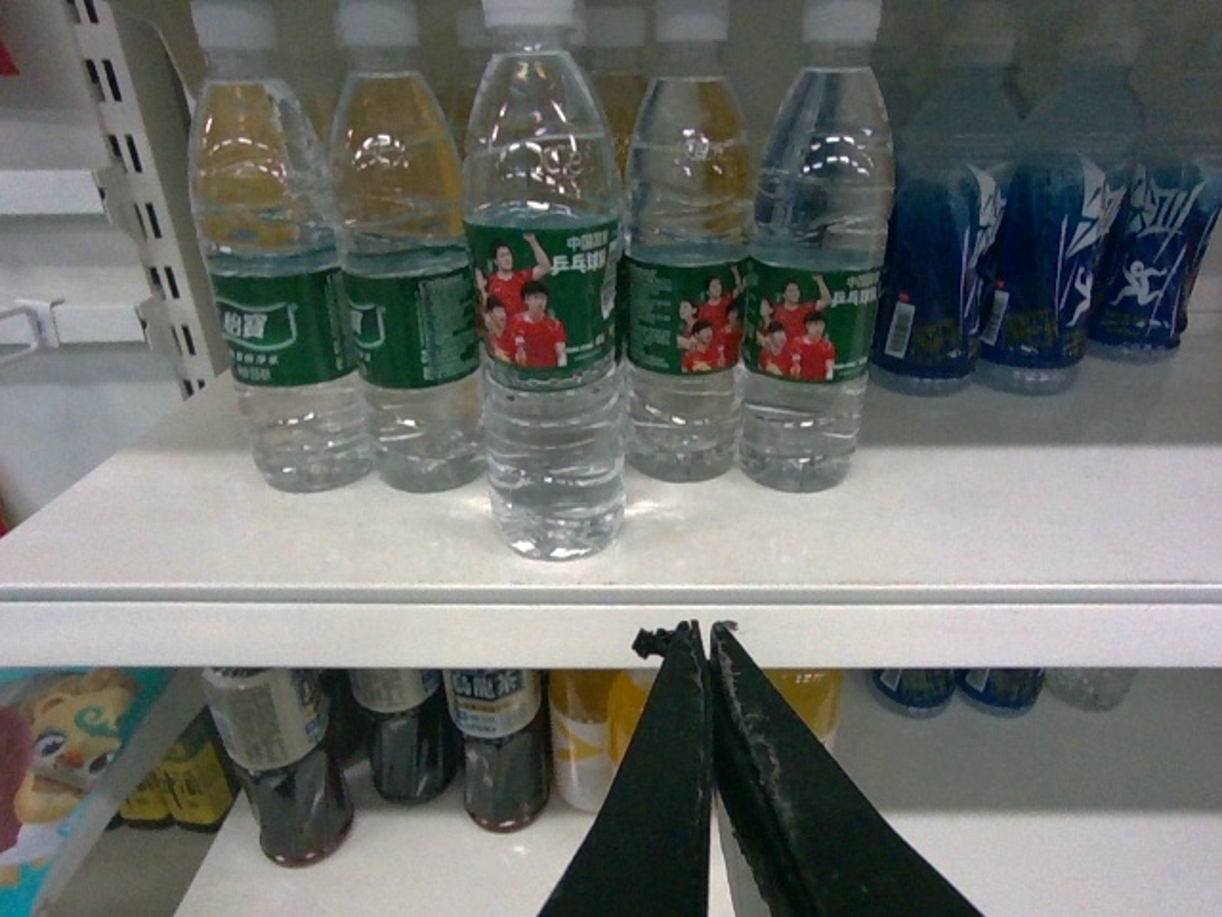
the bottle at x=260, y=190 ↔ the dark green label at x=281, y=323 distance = 59 millimetres
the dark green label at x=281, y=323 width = 56 millimetres
